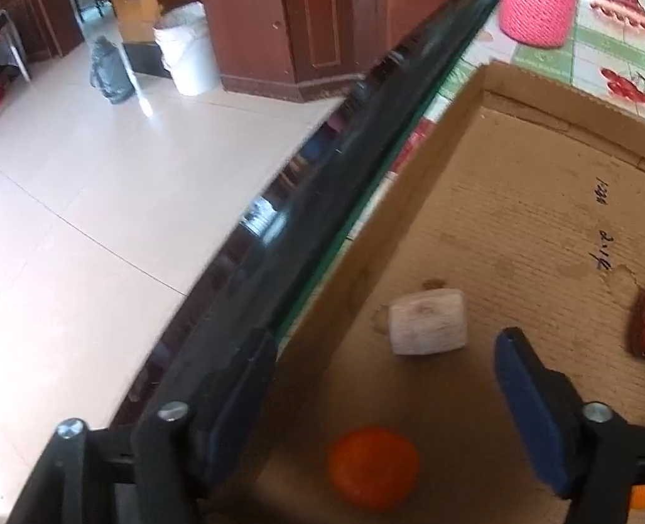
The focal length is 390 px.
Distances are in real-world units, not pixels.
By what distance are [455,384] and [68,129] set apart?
222.5 centimetres

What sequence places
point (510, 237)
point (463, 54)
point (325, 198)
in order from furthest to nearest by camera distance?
point (463, 54) > point (325, 198) > point (510, 237)

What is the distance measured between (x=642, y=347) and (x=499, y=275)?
8.1cm

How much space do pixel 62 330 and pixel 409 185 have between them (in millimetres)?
1279

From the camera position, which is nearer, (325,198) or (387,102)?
(325,198)

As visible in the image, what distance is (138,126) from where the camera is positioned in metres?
1.551

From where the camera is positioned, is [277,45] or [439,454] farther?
[277,45]

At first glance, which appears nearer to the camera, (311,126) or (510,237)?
(510,237)

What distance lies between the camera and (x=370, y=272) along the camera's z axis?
172 mm

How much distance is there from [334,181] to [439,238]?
6.8cm

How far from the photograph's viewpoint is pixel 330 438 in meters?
0.146

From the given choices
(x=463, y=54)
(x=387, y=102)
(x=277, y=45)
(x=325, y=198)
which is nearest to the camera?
(x=325, y=198)

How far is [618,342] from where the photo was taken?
5.60 inches

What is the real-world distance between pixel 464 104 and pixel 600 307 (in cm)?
14.3

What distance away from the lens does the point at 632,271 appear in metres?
0.159

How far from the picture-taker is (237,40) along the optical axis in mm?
1319

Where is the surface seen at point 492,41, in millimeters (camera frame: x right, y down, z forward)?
(156, -211, 298)

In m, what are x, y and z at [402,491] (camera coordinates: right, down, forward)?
(0.024, 0.079, 0.114)

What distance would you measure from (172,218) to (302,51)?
2.508 ft

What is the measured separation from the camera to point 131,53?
175.9 cm

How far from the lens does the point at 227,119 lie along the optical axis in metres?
1.467

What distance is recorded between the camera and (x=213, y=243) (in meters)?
1.144

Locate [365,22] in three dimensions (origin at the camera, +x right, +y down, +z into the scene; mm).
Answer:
(128, -861, 1199)
